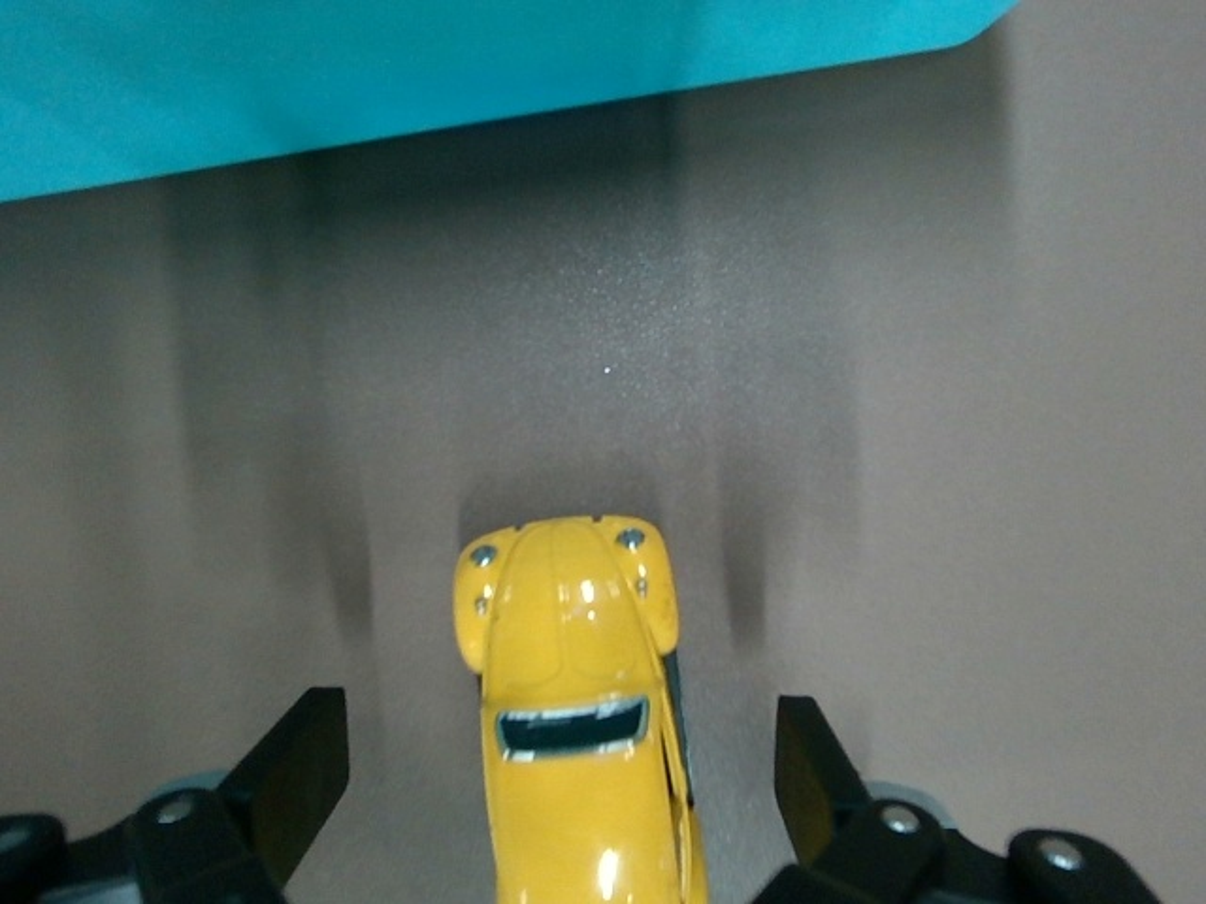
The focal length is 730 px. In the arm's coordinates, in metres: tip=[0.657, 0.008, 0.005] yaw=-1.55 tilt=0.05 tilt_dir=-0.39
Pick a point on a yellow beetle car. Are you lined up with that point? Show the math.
Yellow beetle car: pixel (575, 727)
Where the gripper would land: (563, 736)
Gap right in the picture ≈ 0.003 m
Gap up in the picture ≈ 0.014 m
Picture right, in the arm's axes = (cos(yaw), sin(yaw)) = (cos(-1.55), sin(-1.55)) = (0.021, -1.000)
Picture up, in the arm's axes = (-sin(yaw), cos(yaw)) = (1.000, 0.021)
Move = gap right * picture right + gap up * picture up = 0.003 * (0.021, -1.000) + 0.014 * (1.000, 0.021) = (0.014, -0.003) m
New position = tip + move = (0.657, 0.008) + (0.014, -0.003) = (0.671, 0.005) m
Distance to move = sqrt(0.014^2 + (-0.003)^2) = 0.014 m
Lined up (within 0.02 m)? 0.014 < 0.02, so yes
